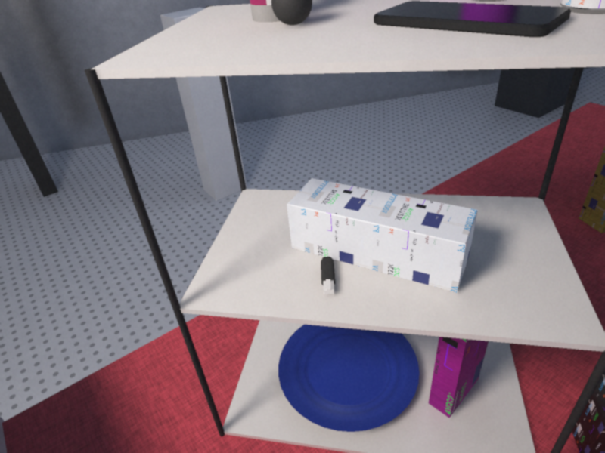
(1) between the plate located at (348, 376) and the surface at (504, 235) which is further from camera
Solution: The plate located at (348, 376)
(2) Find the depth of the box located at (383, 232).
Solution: Around 465 millimetres
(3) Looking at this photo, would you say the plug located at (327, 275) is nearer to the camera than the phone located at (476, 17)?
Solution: No
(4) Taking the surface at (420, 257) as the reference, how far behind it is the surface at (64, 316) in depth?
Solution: Around 1441 millimetres
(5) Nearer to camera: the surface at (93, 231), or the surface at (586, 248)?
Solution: The surface at (586, 248)
